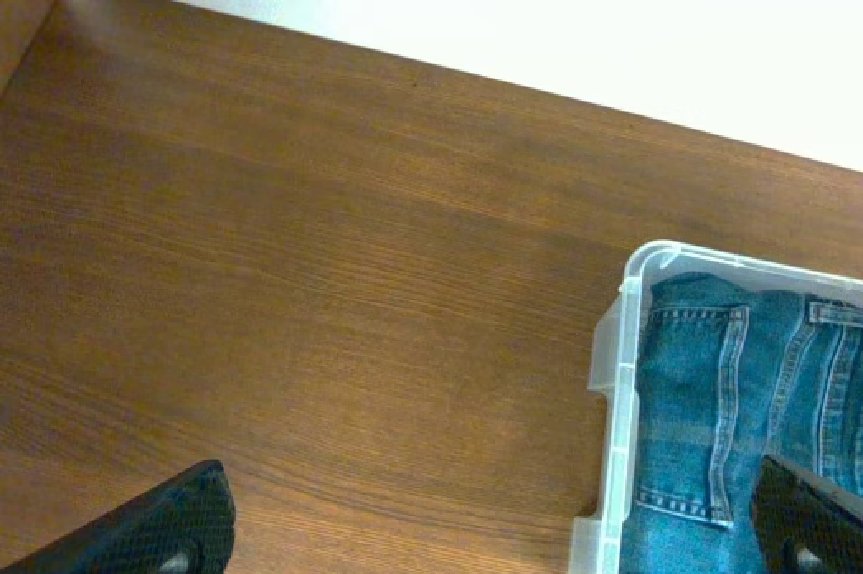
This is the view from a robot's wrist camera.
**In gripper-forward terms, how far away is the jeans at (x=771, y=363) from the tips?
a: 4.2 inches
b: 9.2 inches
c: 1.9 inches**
b

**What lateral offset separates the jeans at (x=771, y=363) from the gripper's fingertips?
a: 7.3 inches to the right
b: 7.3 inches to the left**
a

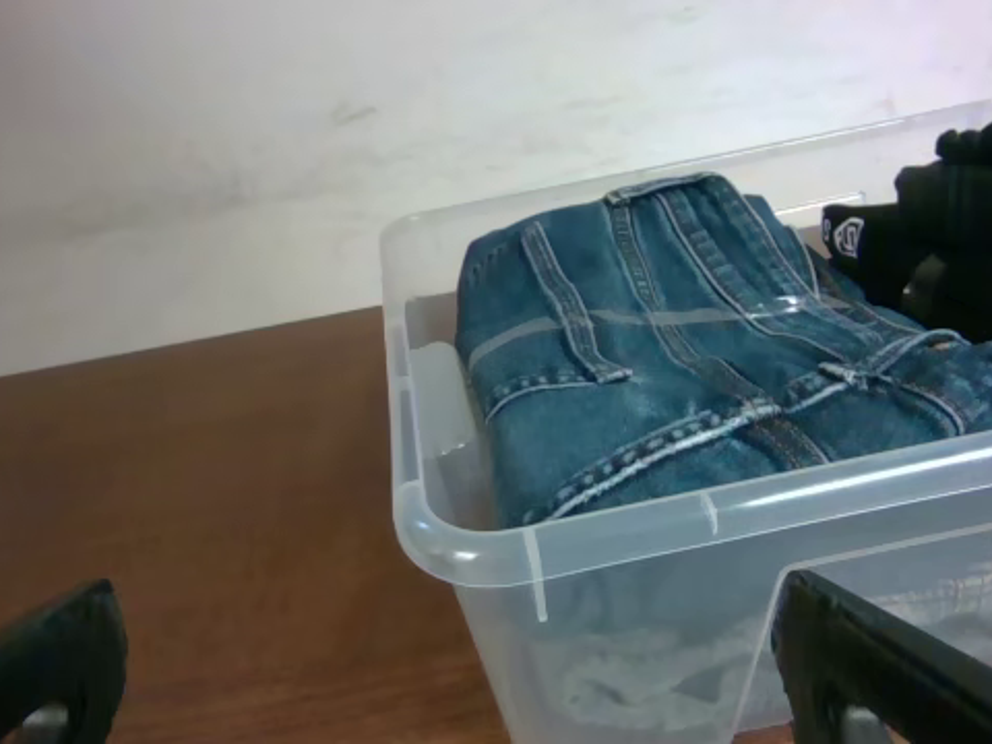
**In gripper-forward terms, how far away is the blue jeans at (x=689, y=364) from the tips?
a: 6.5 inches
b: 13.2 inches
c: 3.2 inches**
a

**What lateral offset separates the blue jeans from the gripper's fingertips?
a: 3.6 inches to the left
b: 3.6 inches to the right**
b

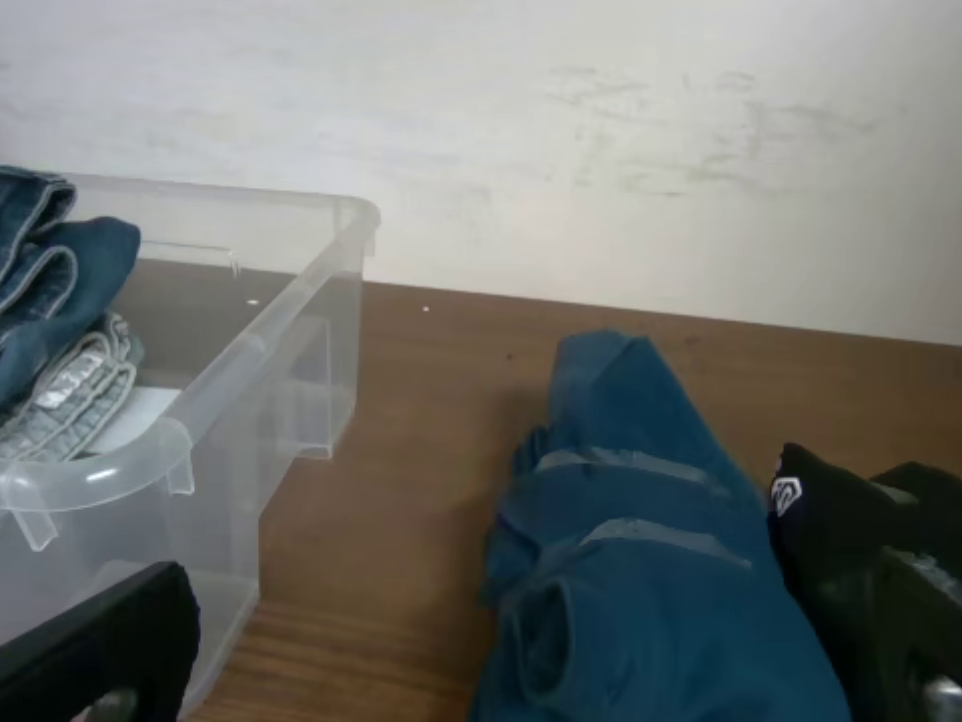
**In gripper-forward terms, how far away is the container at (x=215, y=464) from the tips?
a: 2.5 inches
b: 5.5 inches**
b

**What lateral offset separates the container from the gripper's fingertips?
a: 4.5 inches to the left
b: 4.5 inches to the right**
a

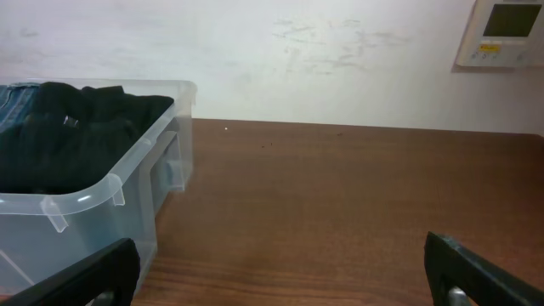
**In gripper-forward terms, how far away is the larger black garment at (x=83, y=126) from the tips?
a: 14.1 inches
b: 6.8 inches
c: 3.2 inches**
b

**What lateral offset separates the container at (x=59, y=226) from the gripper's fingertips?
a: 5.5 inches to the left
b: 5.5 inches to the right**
a

